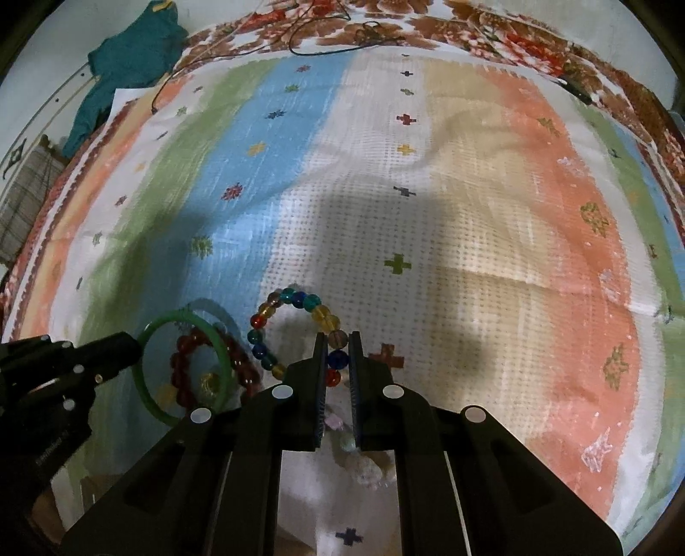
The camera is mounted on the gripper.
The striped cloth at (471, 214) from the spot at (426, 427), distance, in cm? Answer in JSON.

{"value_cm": 15.0}

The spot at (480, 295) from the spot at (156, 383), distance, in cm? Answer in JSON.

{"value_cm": 23.2}

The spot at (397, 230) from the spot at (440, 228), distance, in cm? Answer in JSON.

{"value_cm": 2.9}

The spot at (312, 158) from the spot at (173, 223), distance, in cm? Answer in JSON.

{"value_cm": 14.0}

